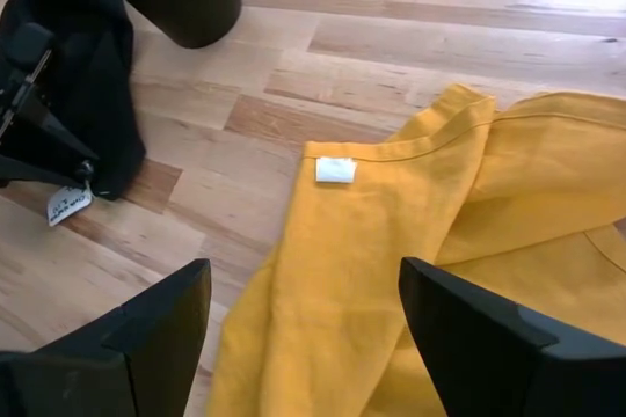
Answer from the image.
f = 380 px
**Question:** With the yellow cloth seen at column 492, row 192 as the goal, is the required motion of the black cloth seen at column 85, row 85 to the left or to the right in the image?
**Answer:** right

**Question:** To get to the yellow cloth seen at column 492, row 192, what vertical direction in the photo does the black cloth seen at column 85, row 85 need to move in?
**Answer:** down

**Question:** With respect to the camera, is the black cloth seen at column 85, row 85 moved farther or closer when it's brought to the yellow cloth seen at column 492, row 192?
**Answer:** closer

